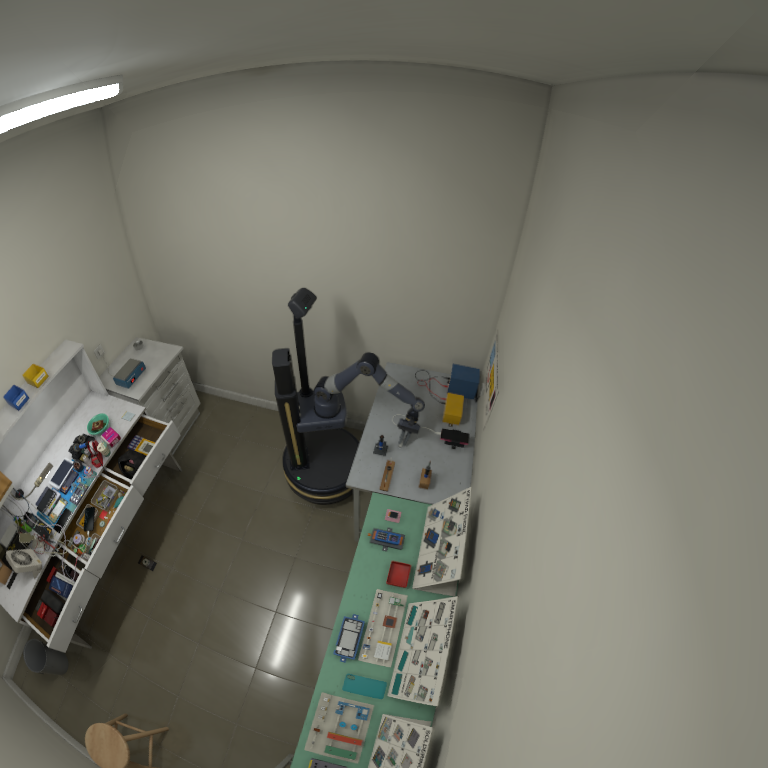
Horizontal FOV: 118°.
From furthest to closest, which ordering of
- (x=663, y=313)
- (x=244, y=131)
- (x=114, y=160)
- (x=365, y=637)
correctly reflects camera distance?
(x=114, y=160) > (x=244, y=131) > (x=365, y=637) > (x=663, y=313)

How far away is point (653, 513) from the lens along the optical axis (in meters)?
0.377

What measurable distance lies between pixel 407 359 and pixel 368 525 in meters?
1.168

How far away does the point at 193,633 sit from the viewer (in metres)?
1.769

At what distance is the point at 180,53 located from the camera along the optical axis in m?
0.601

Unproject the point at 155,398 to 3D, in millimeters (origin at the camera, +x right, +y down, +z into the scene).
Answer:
(-1644, 104, 2334)

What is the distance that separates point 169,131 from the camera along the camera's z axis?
160.5 cm

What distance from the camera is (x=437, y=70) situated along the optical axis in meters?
1.235

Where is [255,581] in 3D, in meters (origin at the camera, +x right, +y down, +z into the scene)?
(-0.837, 1.287, 2.094)

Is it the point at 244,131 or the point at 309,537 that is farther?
the point at 309,537

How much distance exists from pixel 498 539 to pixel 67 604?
206.0 cm

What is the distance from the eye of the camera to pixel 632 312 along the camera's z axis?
1.762 feet

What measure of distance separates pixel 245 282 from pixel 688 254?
2.395m

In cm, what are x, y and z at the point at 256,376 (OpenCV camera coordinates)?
(-104.1, -6.1, 292.2)

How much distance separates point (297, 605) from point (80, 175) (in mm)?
3117

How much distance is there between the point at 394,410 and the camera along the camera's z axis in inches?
85.54

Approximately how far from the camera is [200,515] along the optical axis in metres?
2.382

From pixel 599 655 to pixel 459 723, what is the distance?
2.502 ft

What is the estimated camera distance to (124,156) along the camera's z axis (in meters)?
1.734

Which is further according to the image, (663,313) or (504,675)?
(504,675)

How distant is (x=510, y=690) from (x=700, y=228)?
923 mm

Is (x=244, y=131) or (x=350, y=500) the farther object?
(x=350, y=500)

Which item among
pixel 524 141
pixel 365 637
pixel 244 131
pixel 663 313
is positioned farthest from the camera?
pixel 244 131
